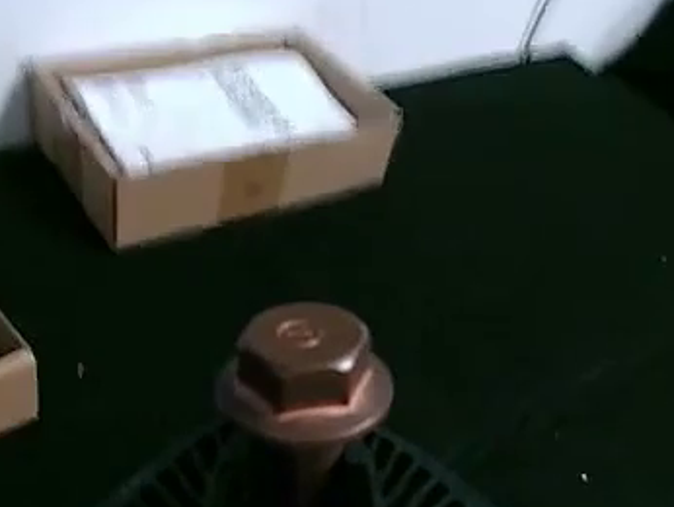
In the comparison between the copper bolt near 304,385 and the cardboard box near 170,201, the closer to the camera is the copper bolt.
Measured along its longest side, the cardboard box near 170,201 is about 18.8 cm.
